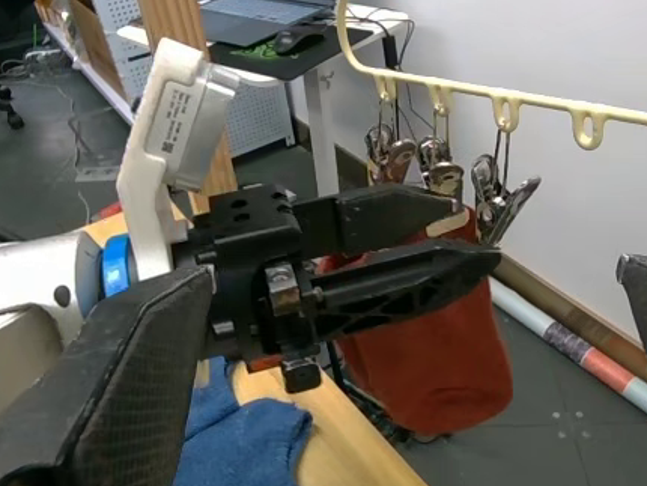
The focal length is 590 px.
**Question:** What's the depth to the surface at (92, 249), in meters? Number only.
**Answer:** 0.205

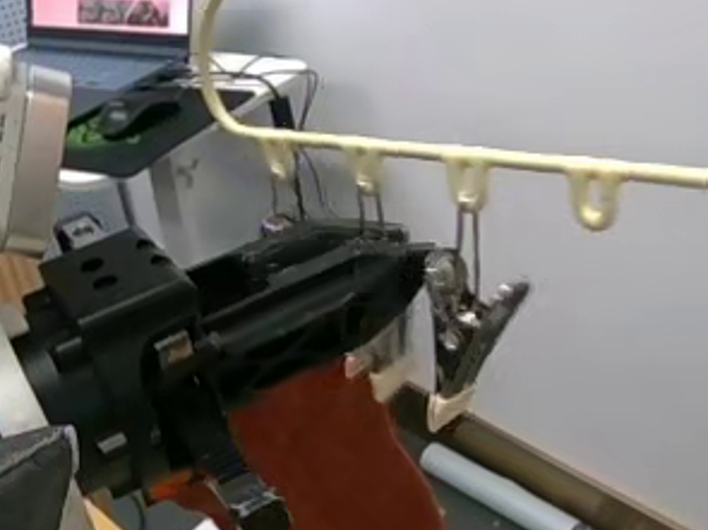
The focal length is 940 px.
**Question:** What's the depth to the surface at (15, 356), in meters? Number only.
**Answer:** 0.199

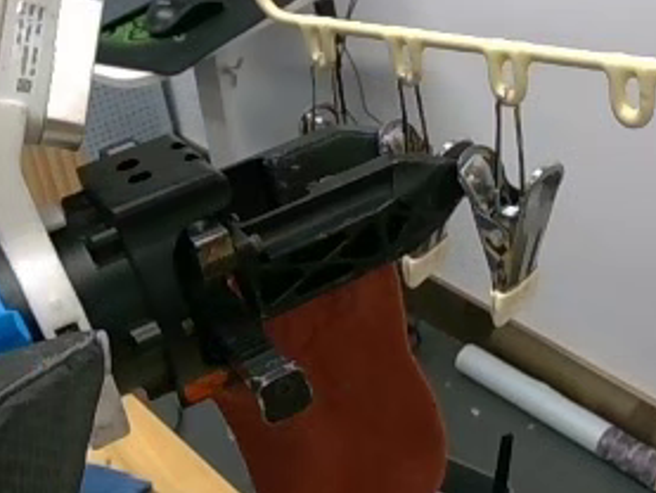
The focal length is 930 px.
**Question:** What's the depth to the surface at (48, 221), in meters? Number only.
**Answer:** 0.226

